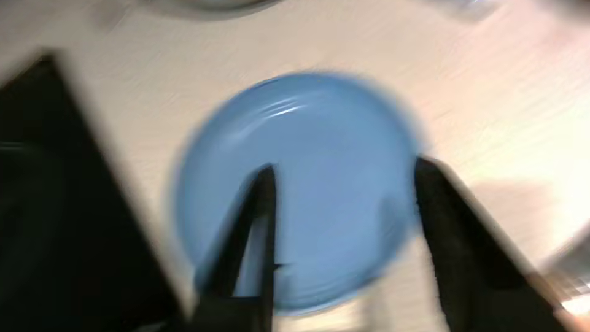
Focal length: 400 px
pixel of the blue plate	x=299, y=189
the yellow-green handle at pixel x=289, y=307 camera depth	no yellow-green handle visible
